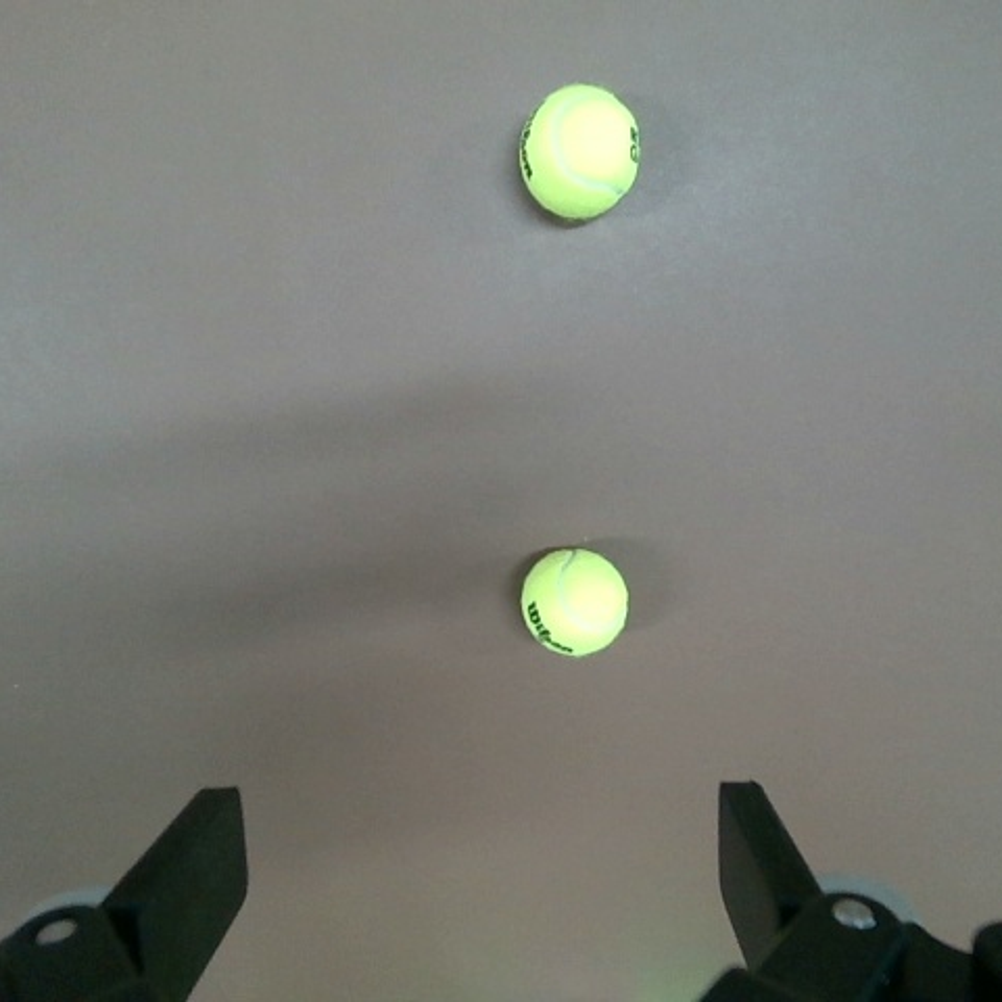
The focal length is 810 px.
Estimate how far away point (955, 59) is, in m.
0.468
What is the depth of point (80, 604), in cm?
54.8
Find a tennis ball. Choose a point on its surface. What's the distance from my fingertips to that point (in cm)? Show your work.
Where the fingertips would meet: pixel (481, 798), depth: about 16.4 cm
Tennis ball: pixel (579, 140), depth: about 42.3 cm
Ahead = object depth - fingertip depth = 42.3 - 16.4 = 25.9 cm
Right of the fingertips: about 3.4 cm
Down from the fingertips: about -25.1 cm
Straight-line distance = sqrt(ahead^2 + right^2 + down^2) = sqrt(25.9^2 + 3.4^2 + (-25.1)^2) = 36.2 cm
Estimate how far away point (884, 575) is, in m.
0.554
